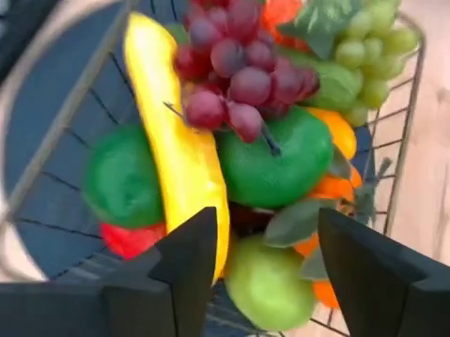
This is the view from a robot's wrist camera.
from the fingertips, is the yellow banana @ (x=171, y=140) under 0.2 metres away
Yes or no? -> yes
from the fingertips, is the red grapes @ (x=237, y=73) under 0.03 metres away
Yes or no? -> no
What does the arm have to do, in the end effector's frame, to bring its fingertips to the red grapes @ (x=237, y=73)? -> 0.011 metres left, 0.049 metres up, 0.053 metres forward
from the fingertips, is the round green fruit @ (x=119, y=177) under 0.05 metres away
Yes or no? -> no
